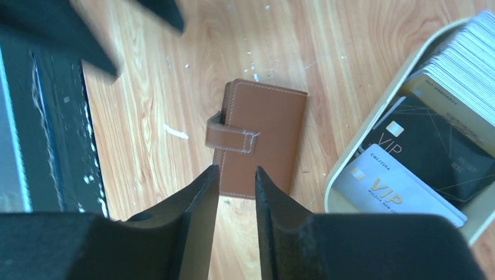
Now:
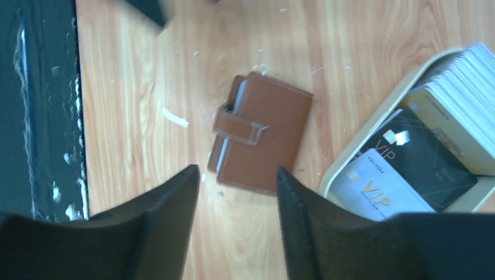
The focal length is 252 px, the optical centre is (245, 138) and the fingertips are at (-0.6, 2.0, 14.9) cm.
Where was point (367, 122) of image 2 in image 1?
[369, 114]
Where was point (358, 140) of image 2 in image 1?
[359, 136]
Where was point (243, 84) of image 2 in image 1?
[230, 92]
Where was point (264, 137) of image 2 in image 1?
[257, 143]
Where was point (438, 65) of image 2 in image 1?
[441, 41]
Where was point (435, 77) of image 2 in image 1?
[434, 58]
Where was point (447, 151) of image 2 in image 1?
[465, 138]
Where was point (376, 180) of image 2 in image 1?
[383, 177]
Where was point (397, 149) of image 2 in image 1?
[404, 142]
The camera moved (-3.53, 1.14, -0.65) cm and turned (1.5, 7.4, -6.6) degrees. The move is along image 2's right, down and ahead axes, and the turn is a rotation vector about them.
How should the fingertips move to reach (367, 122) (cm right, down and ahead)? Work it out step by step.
Match in image 1: (369, 114)
Lens distortion: small
With the camera's turn undone = (369, 114) rotated by (-1.5, -7.4, 6.6) degrees = (332, 134)
Parallax in x = 332 − 367 = -35 px
Pixels from centre = 332 − 245 = 87 px
Depth = (focal length × move right − pixels from centre × move ahead) / parallax = (252 × (-3.53) − 87 × (-0.65)) / (-35) = (-889.56 − (-56.55)) / (-35) = -833.01 / (-35) = 23.8 cm
Right of the camera = (x − centre x) × depth / focal length = (367 − 245) × 23.8 / 252 = 11.5 cm
Down from the camera = (y − centre y) × depth / focal length = (122 − 138) × 23.8 / 252 = -1.5 cm
From the fingertips = (right, down, depth) − fingertips = (11.5, -1.5, 23.8) − (-0.6, 2.0, 14.9) = (12.1, -3.5, 8.9) cm
Would the fingertips close on that exact spot? no
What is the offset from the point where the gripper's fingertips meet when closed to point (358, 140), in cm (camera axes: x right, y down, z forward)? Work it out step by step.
Match in image 1: (359, 136)
Lens distortion: small
With the camera's turn undone = (359, 136) rotated by (-1.5, -7.4, 6.6) degrees = (321, 153)
Parallax in x = 321 − 358 = -37 px
Pixels from centre = 321 − 245 = 76 px
Depth = (focal length × move right − pixels from centre × move ahead) / parallax = (252 × (-3.53) − 76 × (-0.65)) / (-37) = (-889.56 − (-49.4)) / (-37) = -840.16 / (-37) = 22.7 cm
Right of the camera = (x − centre x) × depth / focal length = (358 − 245) × 22.7 / 252 = 10.2 cm
Down from the camera = (y − centre y) × depth / focal length = (140 − 138) × 22.7 / 252 = 0.2 cm
From the fingertips = (right, down, depth) − fingertips = (10.2, 0.2, 22.7) − (-0.6, 2.0, 14.9) = (10.8, -1.8, 7.8) cm
Would the fingertips close on that exact spot? no
